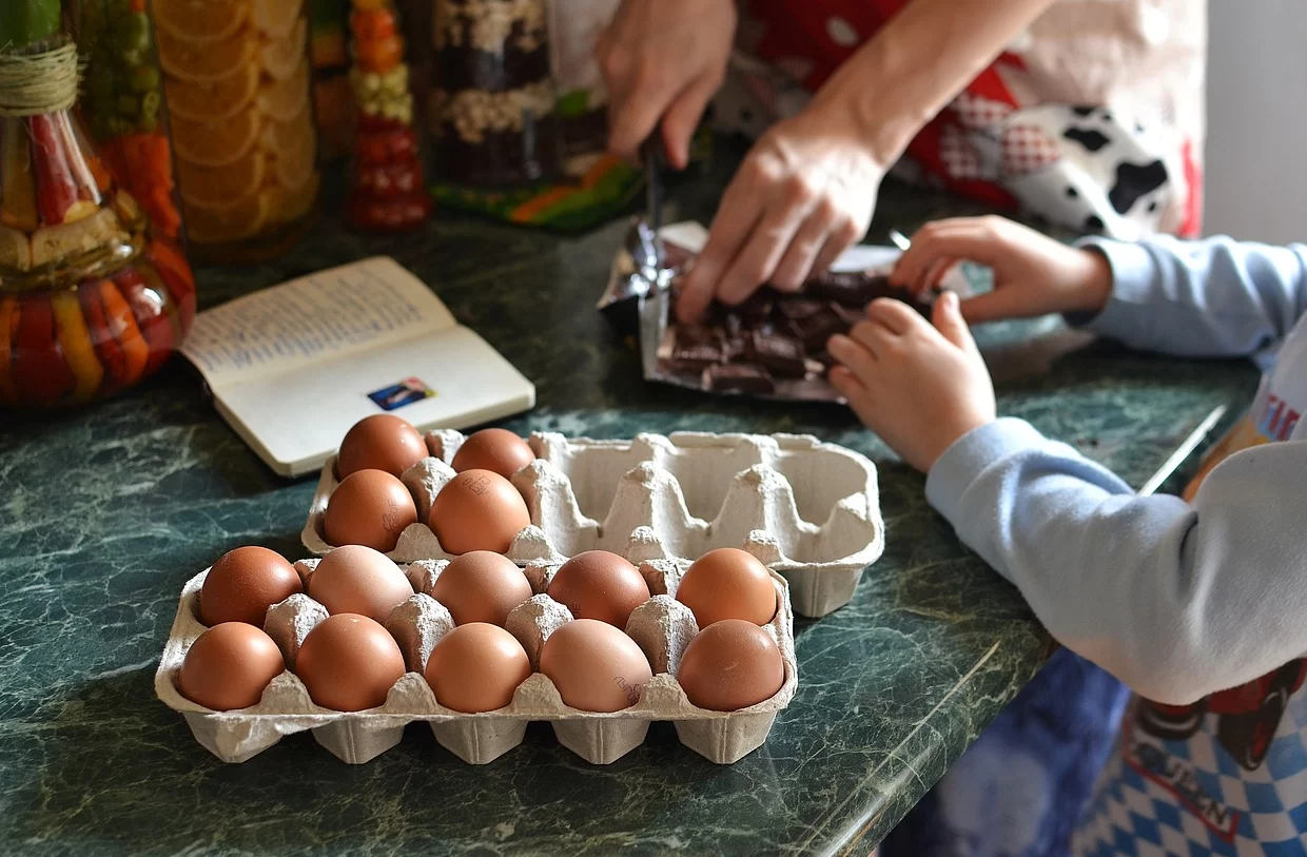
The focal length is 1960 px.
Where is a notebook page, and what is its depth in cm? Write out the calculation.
Pixel: (312, 322)
Edges: (184, 353), (430, 293)
Size in the image = √((430 − 184)² + (353 − 293)²) = 253 px
Real size ≈ 13.5 cm
Distance = focal length × real size ÷ size in the image = 1960 × 13.5 ÷ 253 = 104.6 cm
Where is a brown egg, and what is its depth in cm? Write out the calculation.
Pixel: (595, 666)
Edges: (545, 644), (643, 687)
Size in the image = √((643 − 545)² + (687 − 644)²) = 107 px
Real size ≈ 4.1 cm
Distance = focal length × real size ÷ size in the image = 1960 × 4.1 ÷ 107 = 75.1 cm
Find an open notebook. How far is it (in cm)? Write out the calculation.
Pixel: (347, 364)
Edges: (181, 350), (532, 384)
Size in the image = √((532 − 181)² + (384 − 350)²) = 353 px
Real size ≈ 18.1 cm
Distance = focal length × real size ÷ size in the image = 1960 × 18.1 ÷ 353 = 100.5 cm
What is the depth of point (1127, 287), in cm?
103.2
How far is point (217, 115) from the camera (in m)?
1.059
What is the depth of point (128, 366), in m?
0.961
